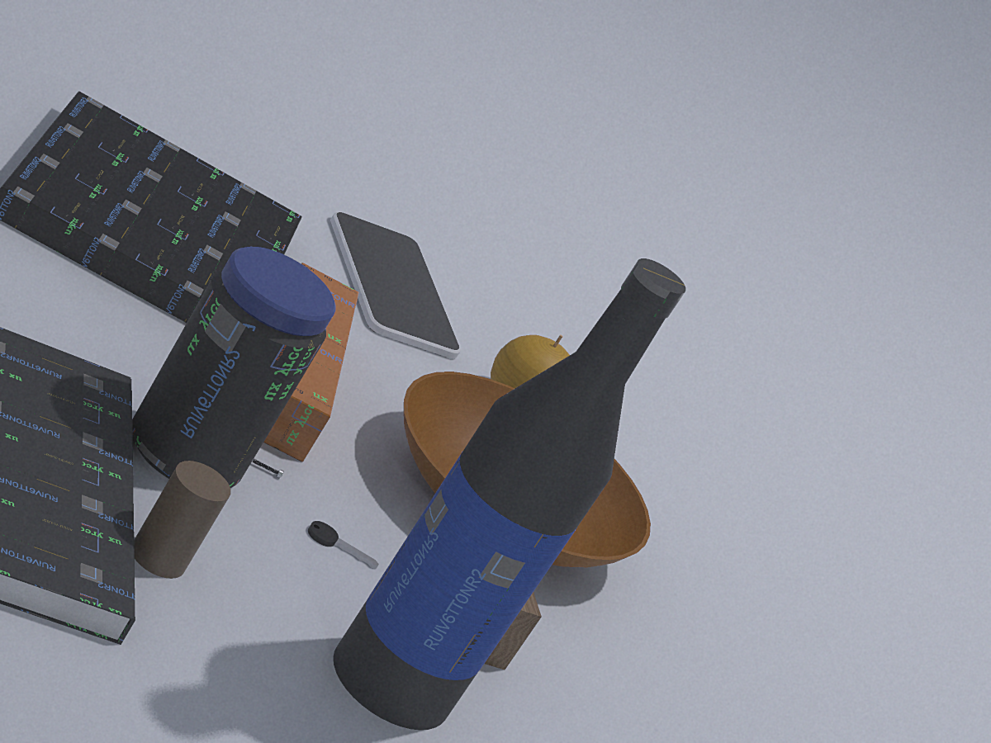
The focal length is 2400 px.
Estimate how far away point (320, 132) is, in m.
1.990
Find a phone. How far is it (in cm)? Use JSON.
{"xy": [394, 286], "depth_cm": 180.4}
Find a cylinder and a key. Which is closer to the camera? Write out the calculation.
Cylinder: pixel (181, 519), depth ~ 133.7 cm
Key: pixel (332, 539), depth ~ 147.6 cm
Comparison: 133.7 < 147.6
Answer: cylinder
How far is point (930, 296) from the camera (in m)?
2.471
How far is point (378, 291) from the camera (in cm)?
178.2
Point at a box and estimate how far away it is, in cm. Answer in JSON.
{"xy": [137, 206], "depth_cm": 165.7}
